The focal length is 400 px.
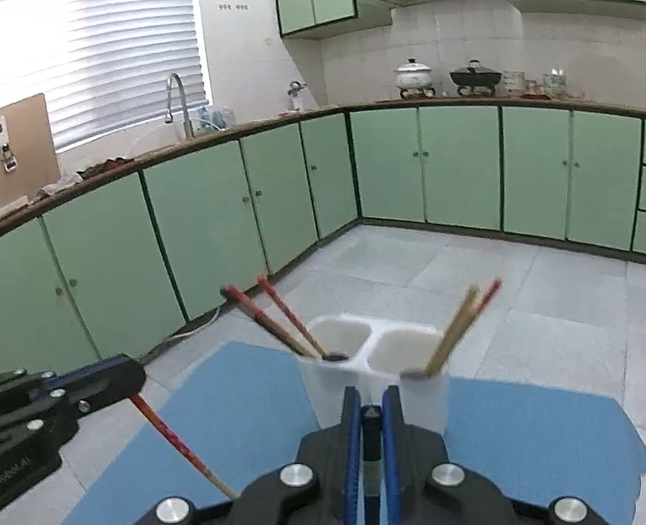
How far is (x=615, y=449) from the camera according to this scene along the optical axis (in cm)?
30.2

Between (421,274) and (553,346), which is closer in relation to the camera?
(553,346)

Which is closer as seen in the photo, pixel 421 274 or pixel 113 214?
pixel 113 214

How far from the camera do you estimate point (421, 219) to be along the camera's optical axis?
7.579 feet

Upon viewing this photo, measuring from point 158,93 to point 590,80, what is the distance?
2.423 m

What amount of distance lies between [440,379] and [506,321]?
1210mm

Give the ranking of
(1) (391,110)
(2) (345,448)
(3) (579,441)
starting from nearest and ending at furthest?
(2) (345,448)
(3) (579,441)
(1) (391,110)

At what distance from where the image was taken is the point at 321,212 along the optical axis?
7.364 feet

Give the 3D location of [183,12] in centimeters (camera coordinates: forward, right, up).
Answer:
(187.8, -84.9, 146.7)

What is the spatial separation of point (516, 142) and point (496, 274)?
690 millimetres

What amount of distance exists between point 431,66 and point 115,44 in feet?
6.326

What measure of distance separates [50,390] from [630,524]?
1.502 feet

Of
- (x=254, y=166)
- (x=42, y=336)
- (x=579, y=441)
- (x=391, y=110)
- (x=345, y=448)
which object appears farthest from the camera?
(x=391, y=110)

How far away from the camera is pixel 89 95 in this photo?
5.273ft

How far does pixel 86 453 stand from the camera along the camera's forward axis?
1.075 metres

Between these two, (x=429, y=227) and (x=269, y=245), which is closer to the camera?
(x=269, y=245)

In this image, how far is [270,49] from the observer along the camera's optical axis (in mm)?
2412

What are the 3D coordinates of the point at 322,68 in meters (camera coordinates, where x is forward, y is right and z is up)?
(2.815, -0.043, 1.503)

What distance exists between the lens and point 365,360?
34.8cm

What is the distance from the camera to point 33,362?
110.3 cm

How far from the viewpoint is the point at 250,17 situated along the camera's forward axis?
2.226m

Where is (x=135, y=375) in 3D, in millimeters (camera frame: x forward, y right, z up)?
(178, -96, -54)

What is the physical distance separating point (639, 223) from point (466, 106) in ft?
3.502
